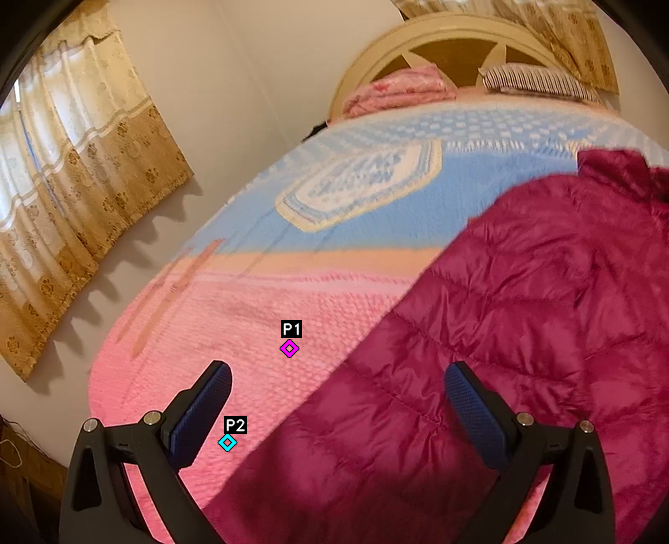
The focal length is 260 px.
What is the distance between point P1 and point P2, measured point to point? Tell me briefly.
roughly 89 mm
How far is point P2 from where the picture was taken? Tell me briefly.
146 mm from the camera.
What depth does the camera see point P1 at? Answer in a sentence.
The camera is 195 mm from point P1.
